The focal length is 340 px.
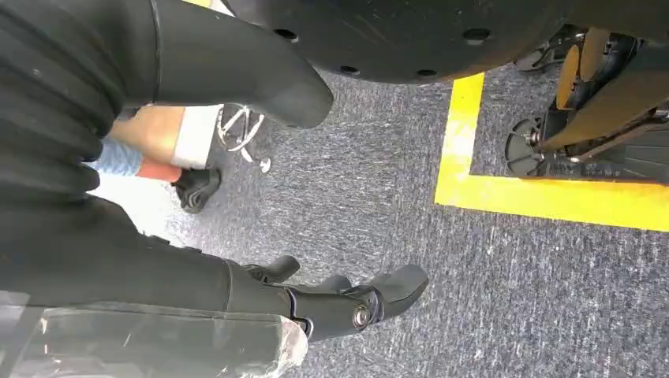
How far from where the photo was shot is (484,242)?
1.791 feet

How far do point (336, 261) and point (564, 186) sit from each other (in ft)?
1.49

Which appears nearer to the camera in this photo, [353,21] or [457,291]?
[353,21]

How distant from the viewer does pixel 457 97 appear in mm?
619

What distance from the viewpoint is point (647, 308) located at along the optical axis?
40.5cm

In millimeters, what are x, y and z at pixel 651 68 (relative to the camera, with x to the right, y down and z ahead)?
(186, -73, 199)

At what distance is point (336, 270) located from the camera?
75.3 cm

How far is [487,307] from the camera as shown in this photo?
52.6cm

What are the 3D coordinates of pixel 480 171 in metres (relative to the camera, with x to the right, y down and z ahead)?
(0.243, -0.034, 0.569)

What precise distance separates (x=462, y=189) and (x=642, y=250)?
0.24m

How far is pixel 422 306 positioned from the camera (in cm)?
60.0

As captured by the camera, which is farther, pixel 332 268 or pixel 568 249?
pixel 332 268

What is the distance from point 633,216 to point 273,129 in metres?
0.84

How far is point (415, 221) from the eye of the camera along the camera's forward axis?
0.64 meters

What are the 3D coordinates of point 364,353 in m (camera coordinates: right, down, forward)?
(0.059, 0.315, 0.662)

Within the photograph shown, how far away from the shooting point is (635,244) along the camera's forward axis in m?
0.42

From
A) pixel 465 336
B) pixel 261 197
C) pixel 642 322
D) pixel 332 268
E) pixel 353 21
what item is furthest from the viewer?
pixel 261 197

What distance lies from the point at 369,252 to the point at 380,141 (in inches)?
9.28

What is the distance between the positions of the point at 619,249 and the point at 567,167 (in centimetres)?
12.1

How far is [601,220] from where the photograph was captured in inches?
17.60

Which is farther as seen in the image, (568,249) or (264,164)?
(264,164)

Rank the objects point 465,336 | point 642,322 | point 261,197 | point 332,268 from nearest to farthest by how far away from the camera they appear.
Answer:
point 642,322
point 465,336
point 332,268
point 261,197
